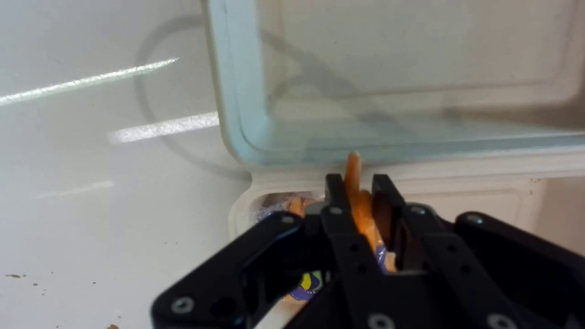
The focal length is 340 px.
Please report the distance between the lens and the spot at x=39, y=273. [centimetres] 27.6 centimetres
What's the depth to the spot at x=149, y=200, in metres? 0.245 metres
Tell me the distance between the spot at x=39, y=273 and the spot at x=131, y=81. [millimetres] 190 millimetres
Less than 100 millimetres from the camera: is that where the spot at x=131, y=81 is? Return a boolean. false
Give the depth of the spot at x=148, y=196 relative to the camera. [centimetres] 24.3 centimetres
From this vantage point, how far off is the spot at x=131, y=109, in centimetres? 21.5 centimetres
